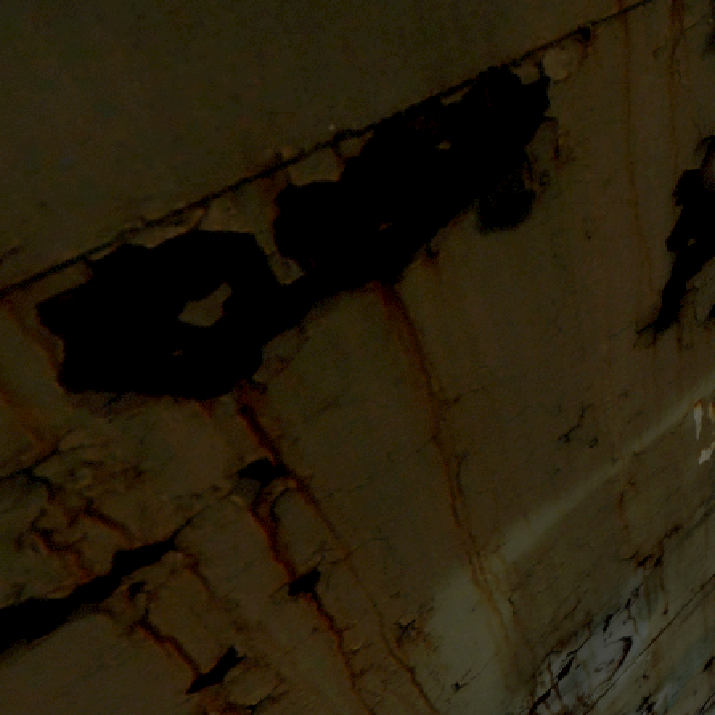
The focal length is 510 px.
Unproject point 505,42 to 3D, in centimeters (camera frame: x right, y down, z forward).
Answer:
(21, -45, 69)

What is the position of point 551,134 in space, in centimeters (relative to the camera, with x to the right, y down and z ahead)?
(31, -35, 78)

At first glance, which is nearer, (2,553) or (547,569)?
(2,553)

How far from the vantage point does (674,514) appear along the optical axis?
53.7 inches

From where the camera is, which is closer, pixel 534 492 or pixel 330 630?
pixel 330 630

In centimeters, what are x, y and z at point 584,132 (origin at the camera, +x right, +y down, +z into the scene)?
(37, -37, 80)

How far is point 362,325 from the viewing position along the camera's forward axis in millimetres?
731

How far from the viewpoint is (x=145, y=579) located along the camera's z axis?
71 centimetres

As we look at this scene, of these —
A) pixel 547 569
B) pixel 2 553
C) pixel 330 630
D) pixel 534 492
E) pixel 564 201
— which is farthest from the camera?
pixel 547 569

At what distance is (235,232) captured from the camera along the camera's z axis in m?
0.61

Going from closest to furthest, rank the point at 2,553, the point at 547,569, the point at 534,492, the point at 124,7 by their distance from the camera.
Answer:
the point at 124,7 < the point at 2,553 < the point at 534,492 < the point at 547,569

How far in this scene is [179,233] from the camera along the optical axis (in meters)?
0.58

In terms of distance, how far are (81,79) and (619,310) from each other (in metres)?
0.95

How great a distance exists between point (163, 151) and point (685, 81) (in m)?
0.91

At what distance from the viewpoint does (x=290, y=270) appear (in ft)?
2.15

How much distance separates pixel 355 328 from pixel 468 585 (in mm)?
617

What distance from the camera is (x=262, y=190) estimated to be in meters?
0.61

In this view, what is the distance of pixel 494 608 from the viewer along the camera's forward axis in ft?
3.62

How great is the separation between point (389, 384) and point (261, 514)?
26cm

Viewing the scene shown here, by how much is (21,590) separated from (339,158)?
2.09 ft

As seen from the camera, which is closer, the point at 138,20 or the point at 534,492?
the point at 138,20

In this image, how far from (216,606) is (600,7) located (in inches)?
41.8

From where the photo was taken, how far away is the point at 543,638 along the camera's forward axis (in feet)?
4.06
